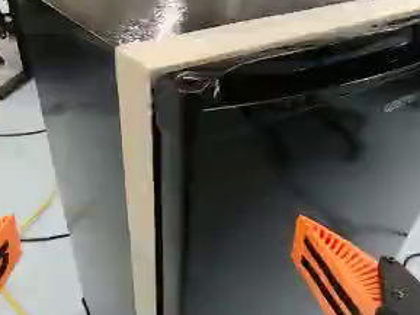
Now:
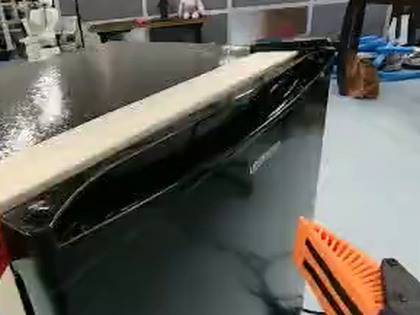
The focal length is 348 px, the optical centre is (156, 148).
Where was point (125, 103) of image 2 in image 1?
[270, 14]
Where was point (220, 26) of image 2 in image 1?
out of view
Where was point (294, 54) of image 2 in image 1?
out of view
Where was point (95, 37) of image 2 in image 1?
out of view
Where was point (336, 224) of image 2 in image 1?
out of view
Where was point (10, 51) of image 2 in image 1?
out of view
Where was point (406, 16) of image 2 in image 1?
out of view
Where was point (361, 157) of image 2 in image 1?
out of view
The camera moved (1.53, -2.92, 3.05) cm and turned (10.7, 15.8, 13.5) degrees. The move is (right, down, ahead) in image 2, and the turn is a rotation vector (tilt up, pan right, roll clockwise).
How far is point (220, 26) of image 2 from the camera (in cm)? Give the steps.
Match in image 1: out of view, so can't triangulate
Estimated depth ≈ 364.9 cm
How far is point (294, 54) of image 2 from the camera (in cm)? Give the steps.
Match in image 1: out of view, so can't triangulate
Estimated depth ≈ 43.9 cm
